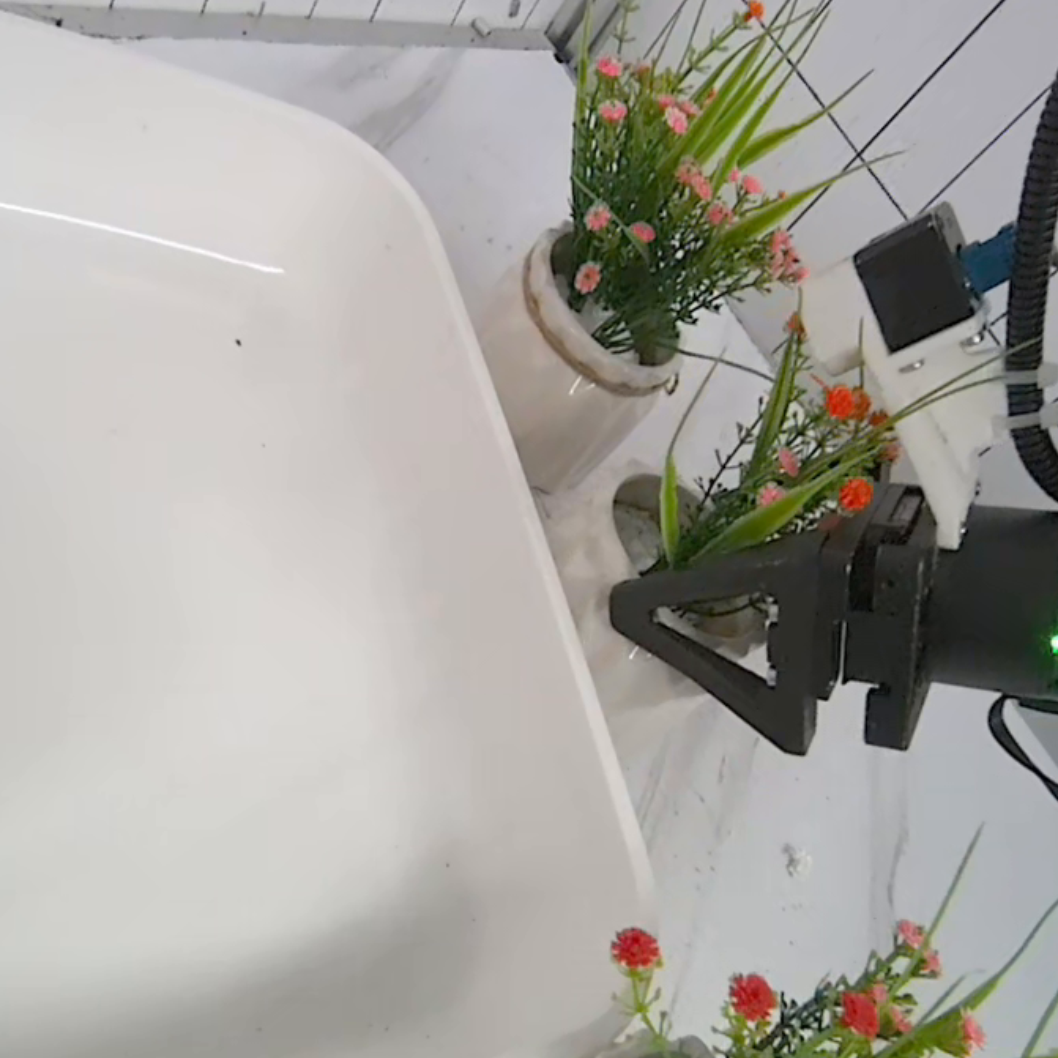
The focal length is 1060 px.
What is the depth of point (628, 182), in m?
0.44
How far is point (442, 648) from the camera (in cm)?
40.6
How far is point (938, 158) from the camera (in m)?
0.65
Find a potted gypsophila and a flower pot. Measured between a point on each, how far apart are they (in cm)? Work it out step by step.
Potted gypsophila: pixel (669, 240), depth: about 44.6 cm
Flower pot: pixel (574, 398), depth: about 46.3 cm
Gap across the image: about 6.9 cm
Depth gap = 46.3 - 44.6 = 1.7 cm
Straight-line distance = sqrt(gap across the image^2 + depth gap^2) = sqrt(6.9^2 + 1.7^2) = 7.1 cm
